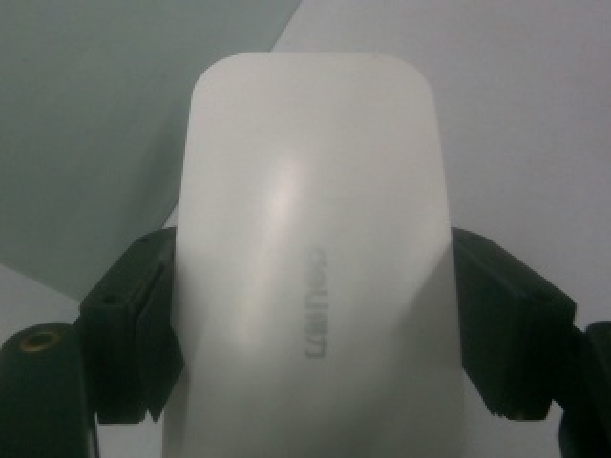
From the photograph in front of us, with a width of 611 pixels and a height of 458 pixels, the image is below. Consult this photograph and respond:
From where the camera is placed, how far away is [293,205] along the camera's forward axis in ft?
0.29

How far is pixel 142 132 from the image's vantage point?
126 millimetres

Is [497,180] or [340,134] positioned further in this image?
[497,180]

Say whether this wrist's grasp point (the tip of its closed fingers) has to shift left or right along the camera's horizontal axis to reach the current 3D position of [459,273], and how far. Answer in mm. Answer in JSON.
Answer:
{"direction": "right", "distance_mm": 33}

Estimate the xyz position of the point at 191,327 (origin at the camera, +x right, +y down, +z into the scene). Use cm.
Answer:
(-2.3, 2.0, 8.3)

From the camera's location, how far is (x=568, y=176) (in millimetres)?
162

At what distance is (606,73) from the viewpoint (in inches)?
7.13

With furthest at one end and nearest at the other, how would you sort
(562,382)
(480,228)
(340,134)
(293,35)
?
(293,35)
(480,228)
(340,134)
(562,382)

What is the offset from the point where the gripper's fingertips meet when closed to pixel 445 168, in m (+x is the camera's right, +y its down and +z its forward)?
(0.053, -0.030, 0.045)

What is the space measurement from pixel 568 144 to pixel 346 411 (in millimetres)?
143

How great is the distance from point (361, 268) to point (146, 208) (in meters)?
0.08

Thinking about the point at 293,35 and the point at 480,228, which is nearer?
the point at 480,228

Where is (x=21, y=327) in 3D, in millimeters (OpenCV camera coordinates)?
(-92, 32, 126)

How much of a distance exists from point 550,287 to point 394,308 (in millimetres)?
27

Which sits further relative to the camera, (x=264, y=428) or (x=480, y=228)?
(x=480, y=228)

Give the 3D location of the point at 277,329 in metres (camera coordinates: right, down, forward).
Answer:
(-0.006, 0.020, 0.083)

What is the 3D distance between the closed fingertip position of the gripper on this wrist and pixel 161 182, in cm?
6.0

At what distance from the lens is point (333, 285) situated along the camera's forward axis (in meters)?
0.09

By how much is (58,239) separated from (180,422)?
6.3 centimetres

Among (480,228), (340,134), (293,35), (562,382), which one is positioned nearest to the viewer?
(562,382)

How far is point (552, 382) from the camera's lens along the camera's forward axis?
75 millimetres

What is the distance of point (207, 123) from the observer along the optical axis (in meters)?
0.09

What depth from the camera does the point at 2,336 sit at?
0.409 feet

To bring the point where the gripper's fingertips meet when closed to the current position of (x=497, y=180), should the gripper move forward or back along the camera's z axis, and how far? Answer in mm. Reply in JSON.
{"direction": "forward", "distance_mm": 45}

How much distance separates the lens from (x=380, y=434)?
8.1cm

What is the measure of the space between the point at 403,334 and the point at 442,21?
15.4 cm
